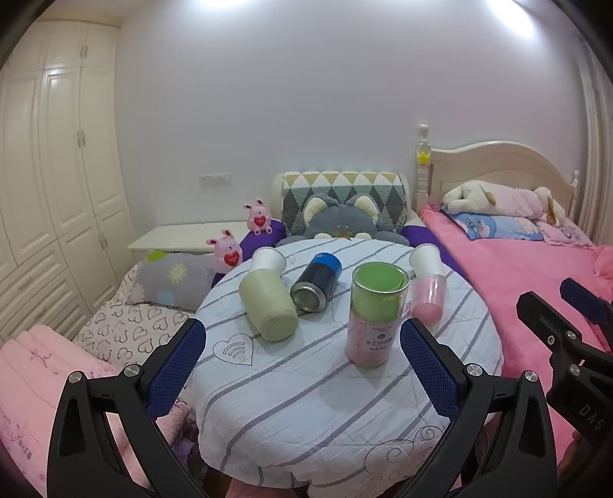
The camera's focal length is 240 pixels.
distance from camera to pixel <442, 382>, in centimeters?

about 6.6 cm

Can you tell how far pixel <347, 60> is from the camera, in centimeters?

about 98.3 cm

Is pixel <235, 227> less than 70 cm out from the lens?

no

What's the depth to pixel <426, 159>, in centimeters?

about 111.5 cm

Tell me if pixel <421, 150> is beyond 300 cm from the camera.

no

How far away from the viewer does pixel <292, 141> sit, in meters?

about 1.272 m

